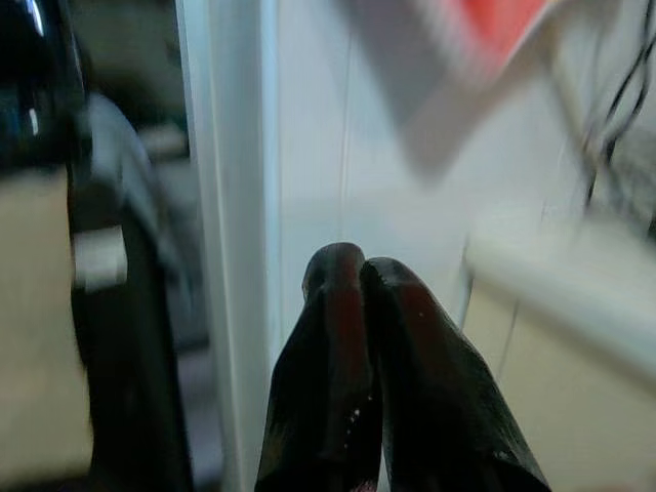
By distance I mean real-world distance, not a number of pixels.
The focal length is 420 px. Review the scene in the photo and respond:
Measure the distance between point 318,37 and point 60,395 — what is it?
0.434 metres

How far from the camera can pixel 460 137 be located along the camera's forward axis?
1.128 ft

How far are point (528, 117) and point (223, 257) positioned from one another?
0.298 meters

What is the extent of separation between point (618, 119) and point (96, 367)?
0.611m

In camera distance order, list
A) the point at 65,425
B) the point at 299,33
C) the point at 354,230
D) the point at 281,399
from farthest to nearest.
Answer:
the point at 65,425 > the point at 354,230 > the point at 299,33 > the point at 281,399

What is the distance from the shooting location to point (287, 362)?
66 mm

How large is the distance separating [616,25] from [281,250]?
1.231ft

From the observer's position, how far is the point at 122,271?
45.0 centimetres

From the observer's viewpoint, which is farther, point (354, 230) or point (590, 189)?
point (590, 189)

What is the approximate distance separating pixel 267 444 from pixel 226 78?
268 millimetres

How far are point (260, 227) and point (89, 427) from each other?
0.355m

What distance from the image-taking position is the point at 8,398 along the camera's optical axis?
0.395 metres

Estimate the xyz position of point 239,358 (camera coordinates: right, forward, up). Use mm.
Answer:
(-80, 371, -105)

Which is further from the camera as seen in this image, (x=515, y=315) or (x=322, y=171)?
(x=515, y=315)

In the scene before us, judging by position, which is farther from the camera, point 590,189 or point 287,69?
point 590,189

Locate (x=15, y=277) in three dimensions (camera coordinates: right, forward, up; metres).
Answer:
(-0.286, 0.376, -0.033)

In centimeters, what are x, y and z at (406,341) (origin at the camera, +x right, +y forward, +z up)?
(1.2, 6.5, -1.6)

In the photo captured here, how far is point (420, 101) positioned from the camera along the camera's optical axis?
309mm

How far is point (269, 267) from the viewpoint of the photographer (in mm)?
310

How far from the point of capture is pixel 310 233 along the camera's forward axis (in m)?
0.314

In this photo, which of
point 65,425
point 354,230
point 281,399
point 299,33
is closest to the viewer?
point 281,399

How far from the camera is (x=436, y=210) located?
36.4cm

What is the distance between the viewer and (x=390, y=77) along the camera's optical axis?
0.950ft
